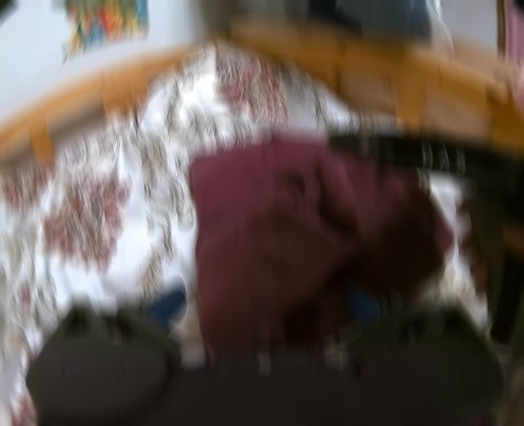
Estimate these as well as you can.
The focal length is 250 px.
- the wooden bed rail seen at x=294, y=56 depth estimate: 45 centimetres
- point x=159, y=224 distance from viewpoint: 31 centimetres
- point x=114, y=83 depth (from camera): 41 centimetres
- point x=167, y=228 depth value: 30 centimetres
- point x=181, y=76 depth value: 43 centimetres
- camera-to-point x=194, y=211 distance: 31 centimetres
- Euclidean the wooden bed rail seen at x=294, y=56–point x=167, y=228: 46 centimetres
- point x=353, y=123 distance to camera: 38 centimetres
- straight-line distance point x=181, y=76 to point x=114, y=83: 16 centimetres
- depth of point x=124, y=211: 30 centimetres
